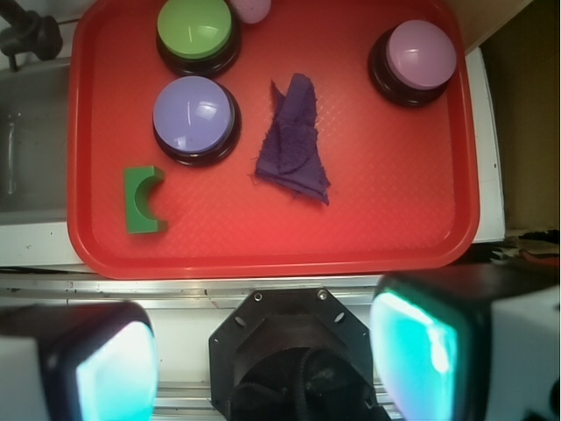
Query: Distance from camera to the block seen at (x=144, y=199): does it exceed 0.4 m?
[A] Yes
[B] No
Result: [B]
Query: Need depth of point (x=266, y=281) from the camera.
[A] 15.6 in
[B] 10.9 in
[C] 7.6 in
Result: [B]
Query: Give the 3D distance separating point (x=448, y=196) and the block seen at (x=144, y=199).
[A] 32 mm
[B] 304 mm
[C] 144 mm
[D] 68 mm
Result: [B]
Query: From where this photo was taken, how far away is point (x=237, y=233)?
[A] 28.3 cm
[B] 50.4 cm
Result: [A]
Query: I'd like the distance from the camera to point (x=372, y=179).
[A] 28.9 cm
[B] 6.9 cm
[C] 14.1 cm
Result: [A]
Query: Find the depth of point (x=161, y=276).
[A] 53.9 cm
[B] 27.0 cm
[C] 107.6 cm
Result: [B]
